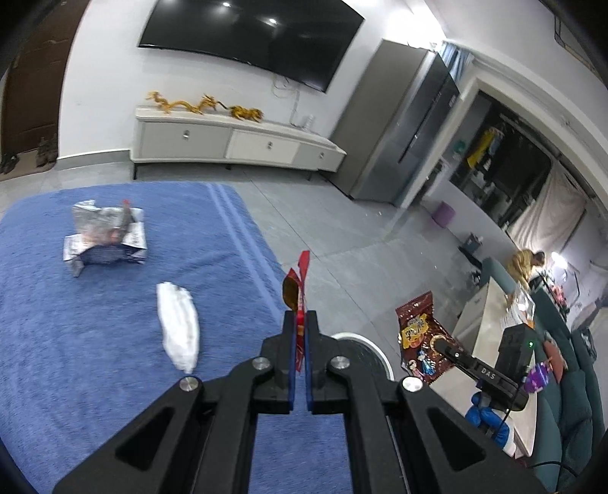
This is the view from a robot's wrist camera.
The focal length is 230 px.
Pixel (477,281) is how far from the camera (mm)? 2272 mm.
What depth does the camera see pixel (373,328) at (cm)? 107.3 cm.
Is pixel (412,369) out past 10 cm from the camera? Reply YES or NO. YES.
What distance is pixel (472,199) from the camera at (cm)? 312.7 cm.
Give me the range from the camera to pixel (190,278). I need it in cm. 31.0 cm.
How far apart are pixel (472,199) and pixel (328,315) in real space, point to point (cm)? 373.7 cm.
